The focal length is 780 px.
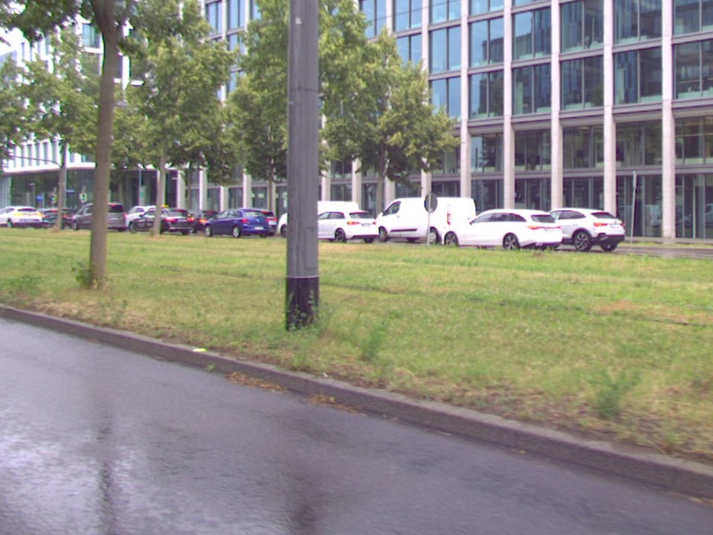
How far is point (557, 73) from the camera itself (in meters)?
45.6

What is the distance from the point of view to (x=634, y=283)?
38.1 ft

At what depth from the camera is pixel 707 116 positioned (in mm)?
41846

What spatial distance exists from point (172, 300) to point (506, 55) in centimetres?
4205

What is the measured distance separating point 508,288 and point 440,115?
1159 inches

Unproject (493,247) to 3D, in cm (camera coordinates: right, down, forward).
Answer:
(392, -54, 2193)

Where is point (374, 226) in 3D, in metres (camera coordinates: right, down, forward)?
(0.81, -1.71, 33.45)

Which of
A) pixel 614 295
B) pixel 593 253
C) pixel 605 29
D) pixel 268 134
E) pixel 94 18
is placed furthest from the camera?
pixel 268 134

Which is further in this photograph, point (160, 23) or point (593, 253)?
point (593, 253)

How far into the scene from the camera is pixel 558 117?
150 feet

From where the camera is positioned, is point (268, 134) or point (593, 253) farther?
point (268, 134)

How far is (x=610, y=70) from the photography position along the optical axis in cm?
4280

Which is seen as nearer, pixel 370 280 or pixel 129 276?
pixel 370 280

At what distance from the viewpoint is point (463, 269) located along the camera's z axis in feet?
48.8

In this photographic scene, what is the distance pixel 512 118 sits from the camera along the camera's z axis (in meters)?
48.5

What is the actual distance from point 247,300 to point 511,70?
137ft

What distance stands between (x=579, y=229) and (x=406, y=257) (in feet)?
35.2

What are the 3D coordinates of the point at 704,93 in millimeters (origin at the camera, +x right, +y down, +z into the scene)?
(18530, -8907, 38914)

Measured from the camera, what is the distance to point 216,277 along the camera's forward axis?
1437cm

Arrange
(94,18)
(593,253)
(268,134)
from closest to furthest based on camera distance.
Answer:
1. (94,18)
2. (593,253)
3. (268,134)

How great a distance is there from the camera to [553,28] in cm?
4557

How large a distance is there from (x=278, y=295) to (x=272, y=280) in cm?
235

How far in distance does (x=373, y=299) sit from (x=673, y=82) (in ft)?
117
